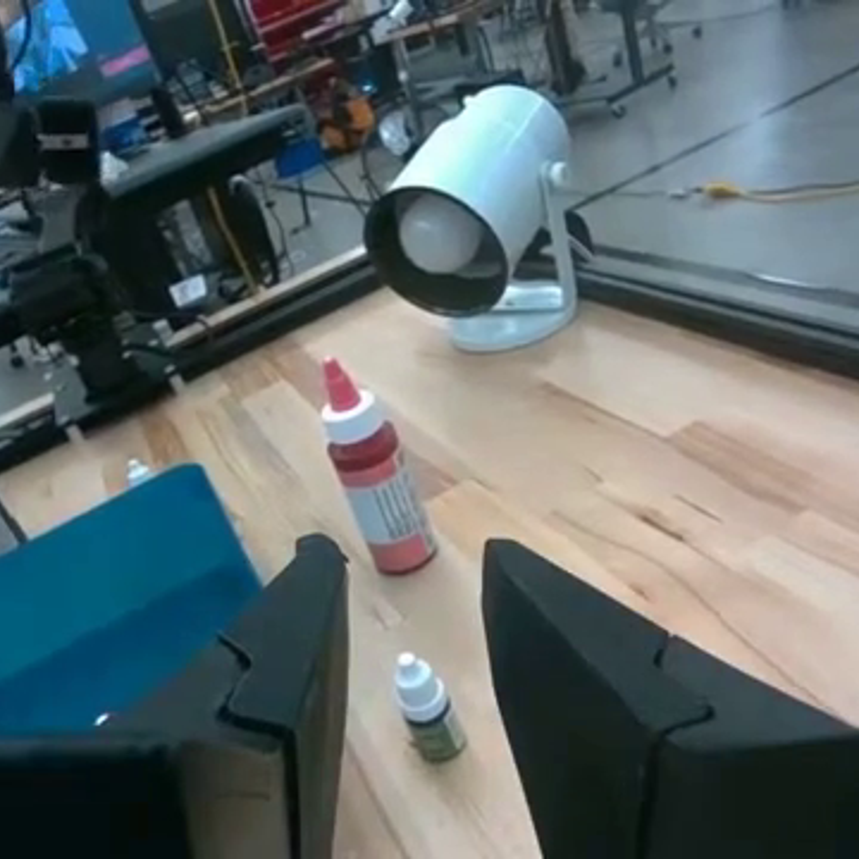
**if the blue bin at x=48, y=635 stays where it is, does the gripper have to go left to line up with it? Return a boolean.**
True

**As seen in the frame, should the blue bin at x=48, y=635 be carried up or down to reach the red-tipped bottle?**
up

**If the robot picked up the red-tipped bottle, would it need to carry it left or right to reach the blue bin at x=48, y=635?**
left

